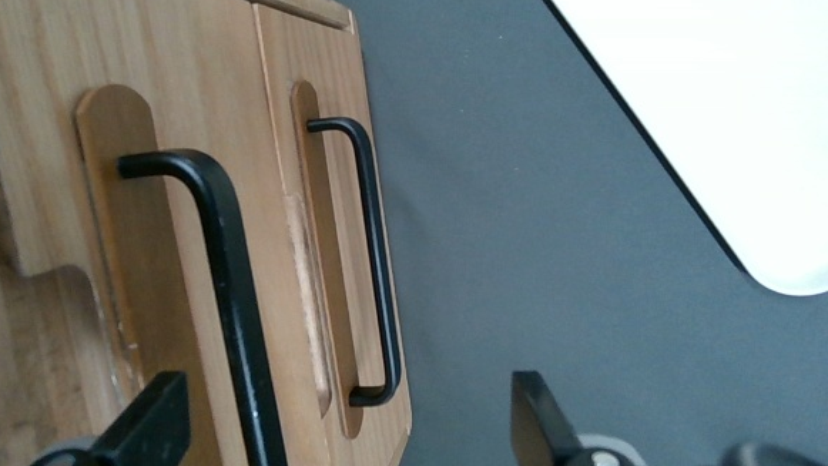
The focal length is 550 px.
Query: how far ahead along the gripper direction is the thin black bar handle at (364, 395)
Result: about 15.9 centimetres
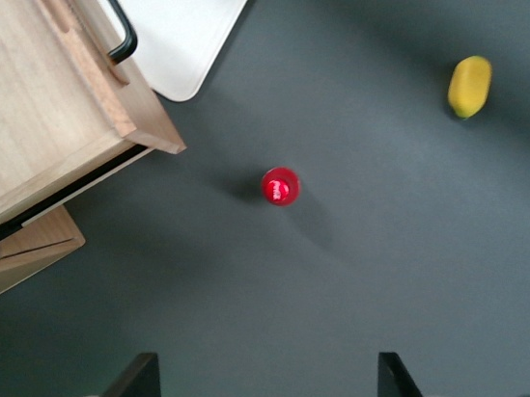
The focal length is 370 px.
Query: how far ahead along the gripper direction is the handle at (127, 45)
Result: about 17.9 centimetres
